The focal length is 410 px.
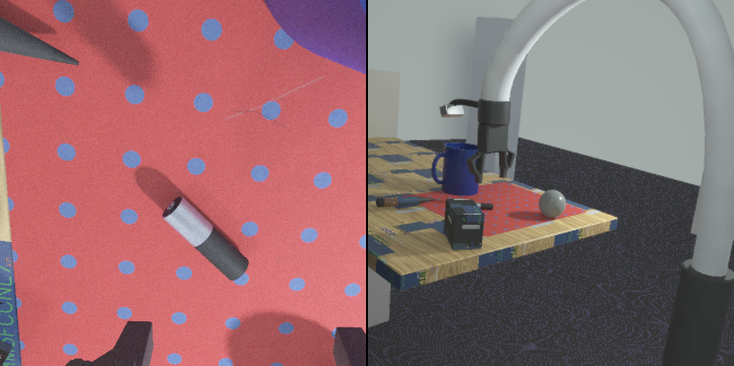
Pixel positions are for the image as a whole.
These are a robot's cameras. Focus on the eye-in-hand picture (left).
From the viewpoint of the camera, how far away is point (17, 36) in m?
0.17

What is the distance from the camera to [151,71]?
0.18 m

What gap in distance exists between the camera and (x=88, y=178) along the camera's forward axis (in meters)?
0.20

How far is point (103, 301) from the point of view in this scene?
9.17 inches

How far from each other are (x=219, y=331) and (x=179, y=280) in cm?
4.2

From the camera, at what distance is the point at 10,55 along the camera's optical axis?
0.599ft

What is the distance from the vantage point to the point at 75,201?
0.686ft

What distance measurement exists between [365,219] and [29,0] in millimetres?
187

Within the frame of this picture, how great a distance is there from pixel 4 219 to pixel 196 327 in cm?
12.1

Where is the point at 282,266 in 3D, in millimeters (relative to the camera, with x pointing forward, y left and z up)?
(217, -54, -45)

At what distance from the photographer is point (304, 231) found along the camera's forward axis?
20.8 cm

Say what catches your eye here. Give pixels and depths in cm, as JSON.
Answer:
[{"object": "battery", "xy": [205, 238], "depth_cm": 19.7}]

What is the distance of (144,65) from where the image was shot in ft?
0.59

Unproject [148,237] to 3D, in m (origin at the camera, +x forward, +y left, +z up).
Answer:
(0.215, 0.018, -0.029)
